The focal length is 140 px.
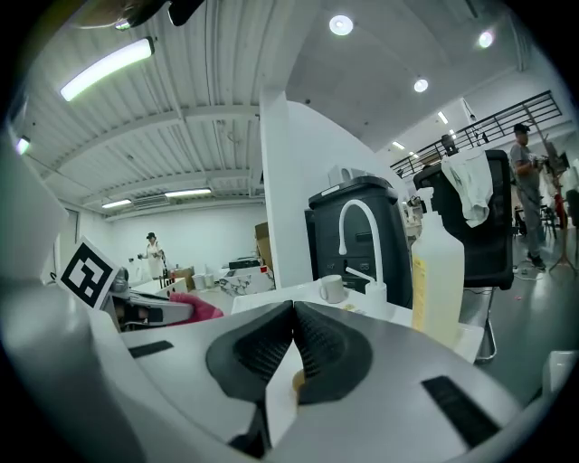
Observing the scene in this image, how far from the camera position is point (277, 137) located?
1.007m

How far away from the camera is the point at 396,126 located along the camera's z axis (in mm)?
3125

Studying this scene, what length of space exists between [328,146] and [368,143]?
2.869 m

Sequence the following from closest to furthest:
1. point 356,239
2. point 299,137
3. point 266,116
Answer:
point 356,239 → point 266,116 → point 299,137

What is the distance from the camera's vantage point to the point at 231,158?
2699 millimetres

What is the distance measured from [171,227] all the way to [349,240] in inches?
207.67

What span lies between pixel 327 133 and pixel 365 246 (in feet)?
9.452

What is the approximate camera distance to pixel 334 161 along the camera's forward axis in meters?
2.422

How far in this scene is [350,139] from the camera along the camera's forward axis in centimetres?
274.2

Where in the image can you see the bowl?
[296,380]

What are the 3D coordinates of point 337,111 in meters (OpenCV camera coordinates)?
(1.303, -3.641, 3.148)

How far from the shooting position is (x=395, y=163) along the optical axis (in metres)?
4.333

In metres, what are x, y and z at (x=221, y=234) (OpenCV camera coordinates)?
(-2.369, -0.009, 4.197)

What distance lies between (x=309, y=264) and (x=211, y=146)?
2847mm

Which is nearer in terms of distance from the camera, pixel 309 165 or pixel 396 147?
pixel 309 165

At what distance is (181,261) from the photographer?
3702mm

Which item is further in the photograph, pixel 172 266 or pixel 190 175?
pixel 172 266

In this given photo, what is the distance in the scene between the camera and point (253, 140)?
212.7 centimetres
